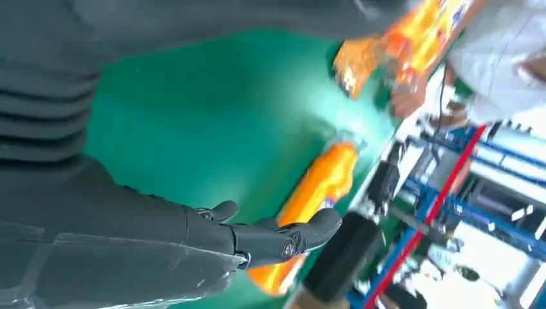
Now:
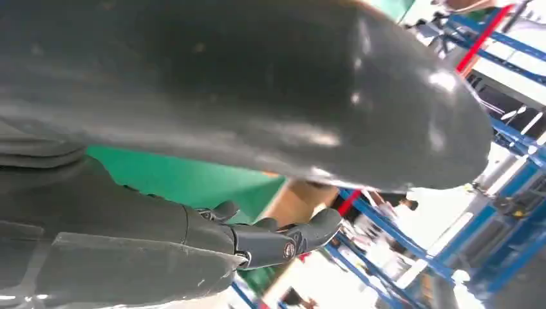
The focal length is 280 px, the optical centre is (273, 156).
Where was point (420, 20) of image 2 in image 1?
[409, 137]
